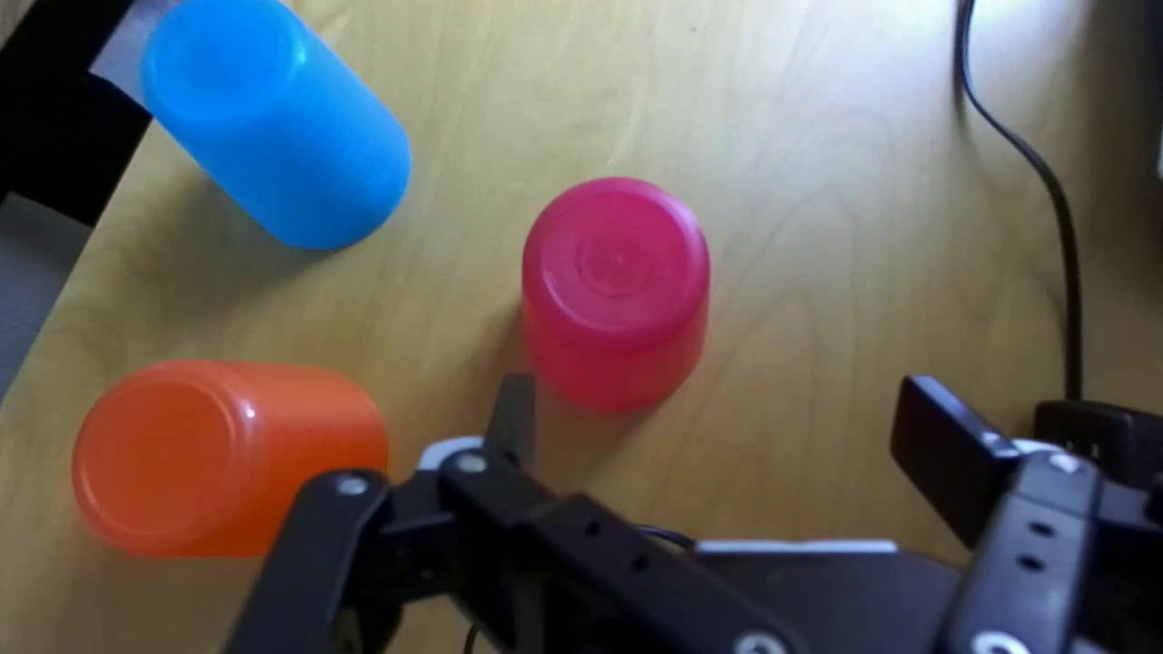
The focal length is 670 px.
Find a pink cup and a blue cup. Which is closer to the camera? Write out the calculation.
Pink cup: at (617, 292), depth ≈ 19.4 cm
Blue cup: at (283, 126), depth ≈ 22.4 cm
Depths: 19.4 < 22.4
Closer: pink cup
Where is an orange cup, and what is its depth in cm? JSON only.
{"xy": [226, 460], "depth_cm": 18.9}
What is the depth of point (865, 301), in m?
0.28
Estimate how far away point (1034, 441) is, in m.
0.27
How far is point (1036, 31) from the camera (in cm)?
30.4
